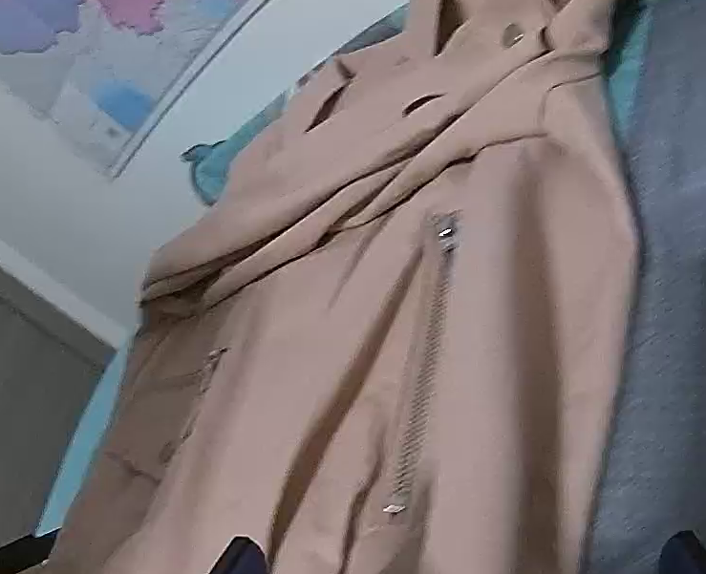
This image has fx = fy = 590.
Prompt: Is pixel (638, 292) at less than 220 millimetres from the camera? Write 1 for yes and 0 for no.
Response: 1

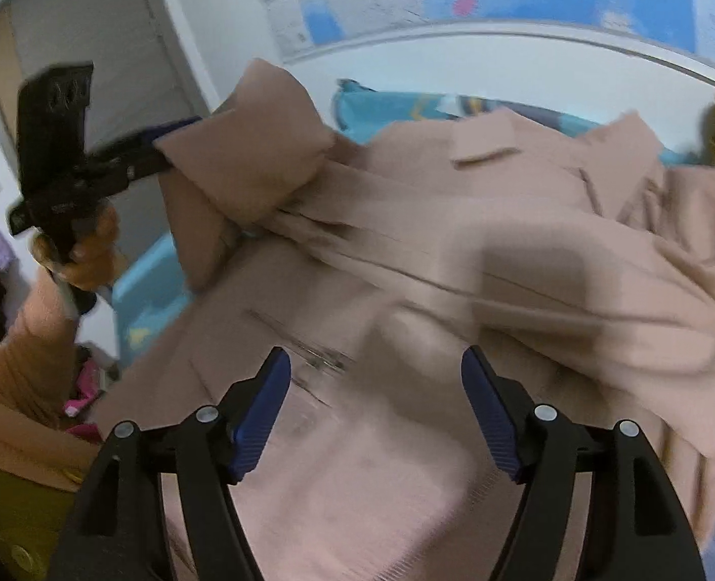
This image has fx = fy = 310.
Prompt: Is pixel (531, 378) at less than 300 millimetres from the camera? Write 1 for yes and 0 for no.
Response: 1

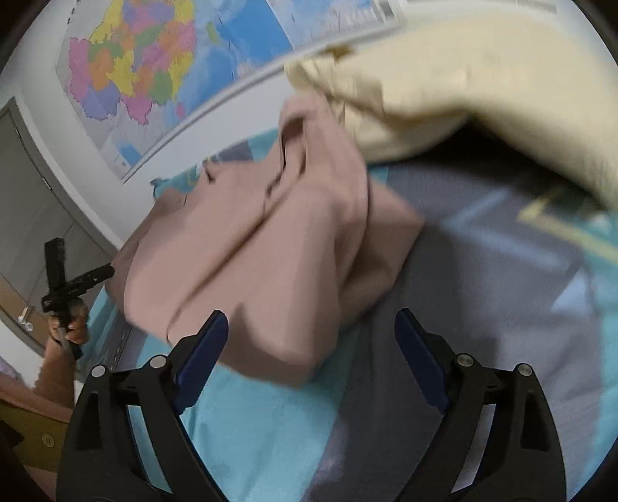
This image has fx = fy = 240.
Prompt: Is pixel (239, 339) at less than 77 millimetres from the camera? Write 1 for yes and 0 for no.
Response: 0

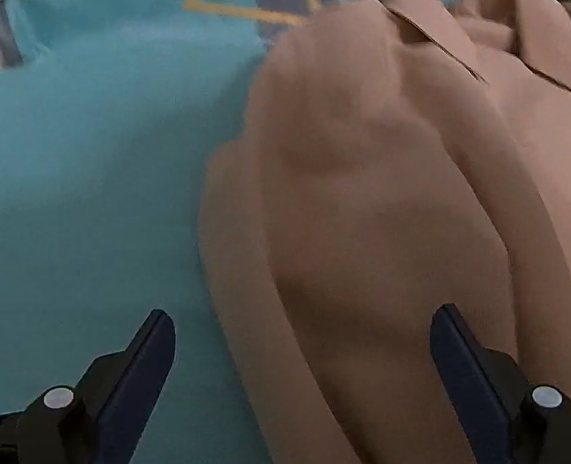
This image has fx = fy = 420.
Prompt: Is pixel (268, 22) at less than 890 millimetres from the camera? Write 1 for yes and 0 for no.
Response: 1

